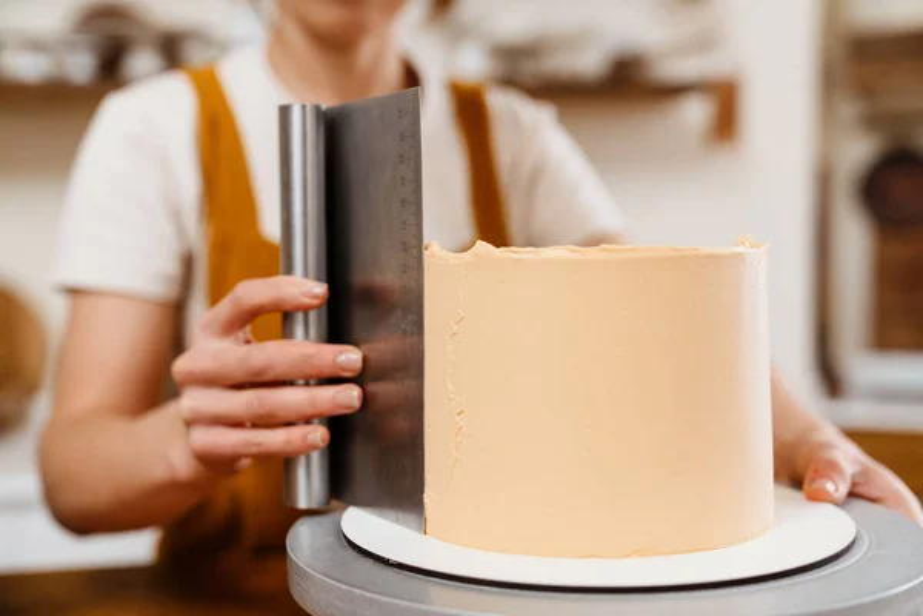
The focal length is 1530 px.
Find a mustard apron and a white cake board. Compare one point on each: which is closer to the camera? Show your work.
Mustard apron: pixel (257, 256), depth ~ 113.6 cm
White cake board: pixel (682, 570), depth ~ 66.4 cm
Comparison: 66.4 < 113.6
Closer: white cake board
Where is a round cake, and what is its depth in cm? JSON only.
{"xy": [597, 401], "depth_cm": 68.7}
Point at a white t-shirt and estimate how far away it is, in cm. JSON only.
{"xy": [166, 179], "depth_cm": 115.6}
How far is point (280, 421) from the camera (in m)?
0.785
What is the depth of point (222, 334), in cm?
84.1
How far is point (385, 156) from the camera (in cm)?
73.9
